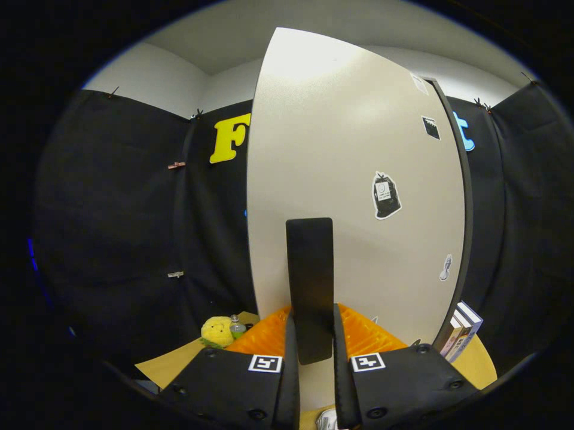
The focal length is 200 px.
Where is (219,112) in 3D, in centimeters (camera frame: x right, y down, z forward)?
(-45.2, -72.8, 101.7)

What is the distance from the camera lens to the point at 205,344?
53.8cm

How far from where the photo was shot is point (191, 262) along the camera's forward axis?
1008 millimetres

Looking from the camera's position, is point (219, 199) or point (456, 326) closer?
point (456, 326)

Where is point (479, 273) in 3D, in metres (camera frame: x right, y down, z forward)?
(0.957, 0.339, 0.577)

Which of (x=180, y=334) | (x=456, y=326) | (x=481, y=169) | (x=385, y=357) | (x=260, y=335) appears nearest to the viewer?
(x=385, y=357)

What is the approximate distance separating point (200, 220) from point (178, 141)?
607 mm

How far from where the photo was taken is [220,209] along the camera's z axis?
0.964 meters

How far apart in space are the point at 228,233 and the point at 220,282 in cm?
31.0

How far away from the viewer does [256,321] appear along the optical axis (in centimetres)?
79.1

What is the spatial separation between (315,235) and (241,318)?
94.3 cm

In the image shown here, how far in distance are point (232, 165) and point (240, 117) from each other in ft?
1.113

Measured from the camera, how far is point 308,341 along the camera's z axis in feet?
0.360

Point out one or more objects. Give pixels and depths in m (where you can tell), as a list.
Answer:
- pale cabinet door (349, 179)
- black door handle (310, 280): 0.112 m

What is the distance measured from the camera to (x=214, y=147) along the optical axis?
100.2 cm

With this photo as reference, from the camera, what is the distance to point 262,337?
90 millimetres

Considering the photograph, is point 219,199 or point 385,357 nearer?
point 385,357

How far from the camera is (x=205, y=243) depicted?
0.981m
